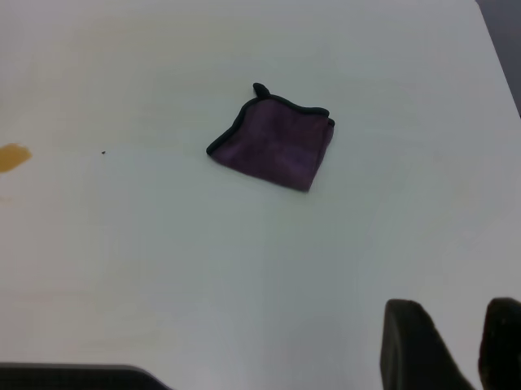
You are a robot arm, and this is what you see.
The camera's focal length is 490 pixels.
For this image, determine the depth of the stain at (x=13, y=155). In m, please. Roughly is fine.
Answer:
Around 0.58 m.
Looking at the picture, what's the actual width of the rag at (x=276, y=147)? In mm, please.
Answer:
Maybe 117 mm.
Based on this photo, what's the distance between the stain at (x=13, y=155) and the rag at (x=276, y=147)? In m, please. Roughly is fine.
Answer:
About 0.30 m apart.
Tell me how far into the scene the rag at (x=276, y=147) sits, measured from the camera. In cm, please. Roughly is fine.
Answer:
About 58 cm.
